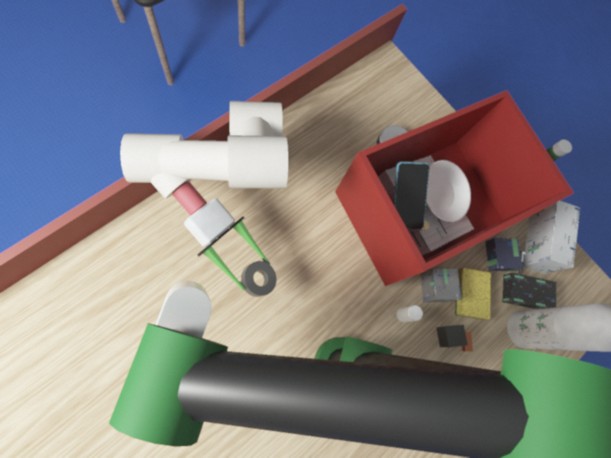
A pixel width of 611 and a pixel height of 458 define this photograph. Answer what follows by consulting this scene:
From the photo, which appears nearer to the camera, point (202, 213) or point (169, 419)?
point (169, 419)

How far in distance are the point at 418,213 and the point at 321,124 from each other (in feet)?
1.178

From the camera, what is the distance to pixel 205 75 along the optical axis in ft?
5.895

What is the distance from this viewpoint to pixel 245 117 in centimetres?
75.8

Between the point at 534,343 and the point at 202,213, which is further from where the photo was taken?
the point at 534,343

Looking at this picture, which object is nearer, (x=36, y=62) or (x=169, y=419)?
(x=169, y=419)

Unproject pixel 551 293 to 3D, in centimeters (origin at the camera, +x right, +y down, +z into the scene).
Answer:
(59.0, 15.5, 96.6)

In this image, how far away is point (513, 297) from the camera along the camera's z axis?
951mm

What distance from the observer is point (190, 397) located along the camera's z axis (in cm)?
36.1

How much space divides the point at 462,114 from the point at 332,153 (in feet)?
1.050

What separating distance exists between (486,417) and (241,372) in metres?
0.202

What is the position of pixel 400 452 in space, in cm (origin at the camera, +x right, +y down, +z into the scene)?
(20.3, 47.8, 86.3)

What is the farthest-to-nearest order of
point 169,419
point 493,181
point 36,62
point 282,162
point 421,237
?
point 36,62 → point 493,181 → point 421,237 → point 282,162 → point 169,419

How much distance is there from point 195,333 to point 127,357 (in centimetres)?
40.9

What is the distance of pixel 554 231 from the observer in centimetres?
94.2

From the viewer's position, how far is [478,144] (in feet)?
3.308

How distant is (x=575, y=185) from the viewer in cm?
191.1

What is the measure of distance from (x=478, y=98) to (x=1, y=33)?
2161 mm

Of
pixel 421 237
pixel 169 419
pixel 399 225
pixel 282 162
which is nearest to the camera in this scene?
pixel 169 419

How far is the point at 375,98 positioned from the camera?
1086mm

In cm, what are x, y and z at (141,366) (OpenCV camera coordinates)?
(-15.1, 12.7, 37.1)

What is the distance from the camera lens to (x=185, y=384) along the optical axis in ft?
1.198

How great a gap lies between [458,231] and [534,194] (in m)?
0.186
